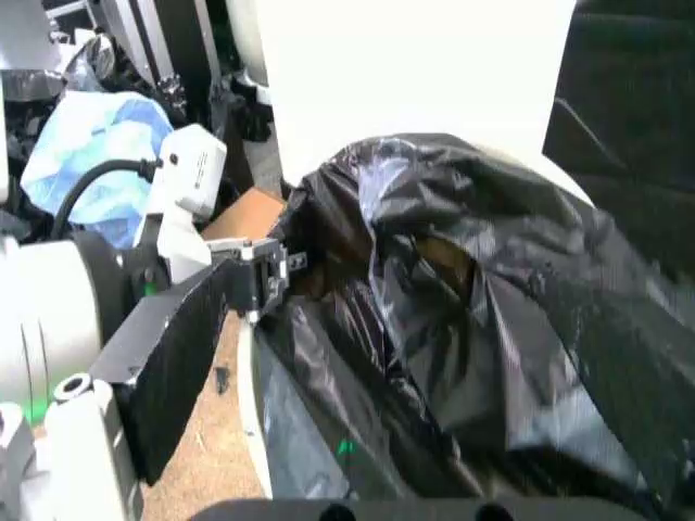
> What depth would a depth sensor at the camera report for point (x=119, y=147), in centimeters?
It's 62.8 centimetres away.
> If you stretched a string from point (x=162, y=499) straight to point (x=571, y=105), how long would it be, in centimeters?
About 65.9 centimetres.
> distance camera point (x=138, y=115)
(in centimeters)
Its depth is about 67.0 centimetres.
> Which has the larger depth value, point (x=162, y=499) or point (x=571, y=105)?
Point (x=162, y=499).
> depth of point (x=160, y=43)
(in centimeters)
It's 102.7 centimetres away.
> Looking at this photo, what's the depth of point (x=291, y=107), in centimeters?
Its depth is about 77.6 centimetres.
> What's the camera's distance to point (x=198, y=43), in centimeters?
That's 108.5 centimetres.
